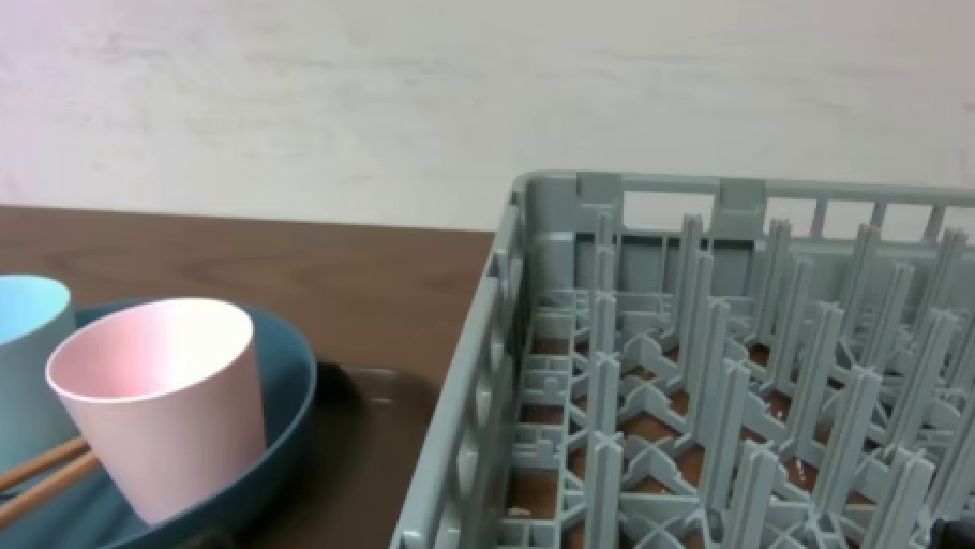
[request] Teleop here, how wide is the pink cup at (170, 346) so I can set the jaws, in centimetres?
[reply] 7.2cm
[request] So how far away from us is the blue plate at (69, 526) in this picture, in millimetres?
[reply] 307mm, roughly.
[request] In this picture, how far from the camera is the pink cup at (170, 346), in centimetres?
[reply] I'd say 31.0cm.
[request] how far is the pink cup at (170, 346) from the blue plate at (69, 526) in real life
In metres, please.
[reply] I get 0.092m.
